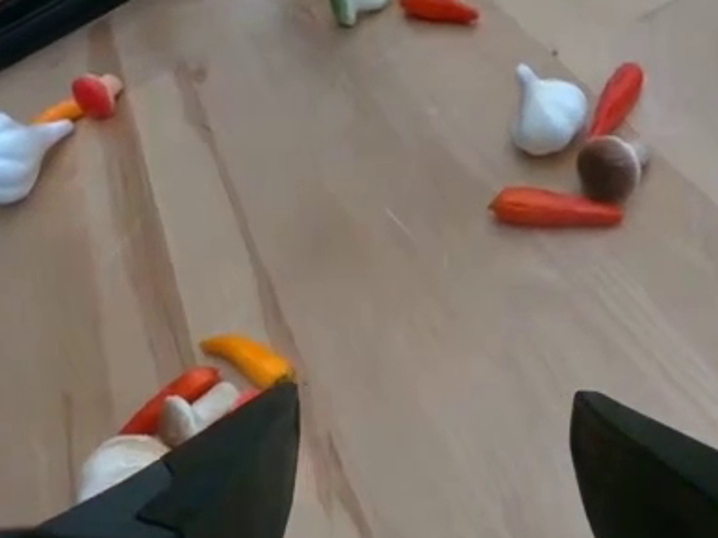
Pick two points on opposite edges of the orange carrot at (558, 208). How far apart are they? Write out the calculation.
Physical size ≈ 5.6 cm
Opposite edges: (490, 203), (621, 214)
Size in the image = √((621 − 490)² + (214 − 203)²) = 131 px
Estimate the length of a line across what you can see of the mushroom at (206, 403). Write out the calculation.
Physical size ≈ 3.4 cm
Opposite edges: (159, 427), (236, 389)
Size in the image = √((236 − 159)² + (427 − 389)²) = 86 px
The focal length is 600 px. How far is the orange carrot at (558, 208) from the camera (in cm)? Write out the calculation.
Depth = focal length × physical size / size in the image = 600 × 5.6 / 131 = 25.6 cm
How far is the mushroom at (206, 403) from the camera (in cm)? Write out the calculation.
Depth = focal length × physical size / size in the image = 600 × 3.4 / 86 = 23.7 cm
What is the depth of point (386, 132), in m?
0.328
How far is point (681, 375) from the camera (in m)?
0.219
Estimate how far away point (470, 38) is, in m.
0.348
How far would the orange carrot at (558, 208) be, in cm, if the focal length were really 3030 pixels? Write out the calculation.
Depth = focal length × physical size / size in the image = 3030 × 5.6 / 131 = 129.5 cm
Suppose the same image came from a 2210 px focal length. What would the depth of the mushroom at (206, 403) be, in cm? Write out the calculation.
Depth = focal length × physical size / size in the image = 2210 × 3.4 / 86 = 87.4 cm
